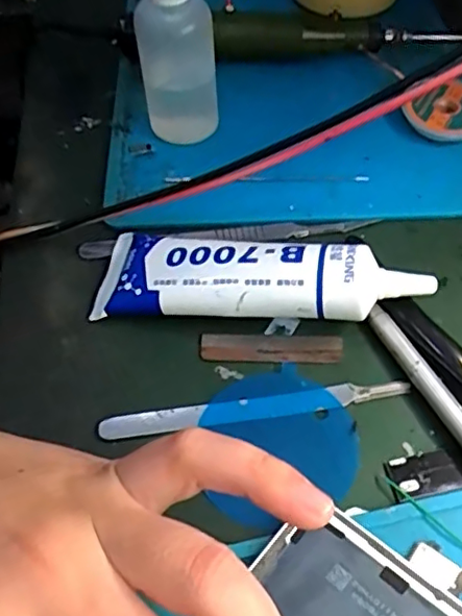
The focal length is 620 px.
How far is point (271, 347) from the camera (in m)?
0.250
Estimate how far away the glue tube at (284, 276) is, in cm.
25.2
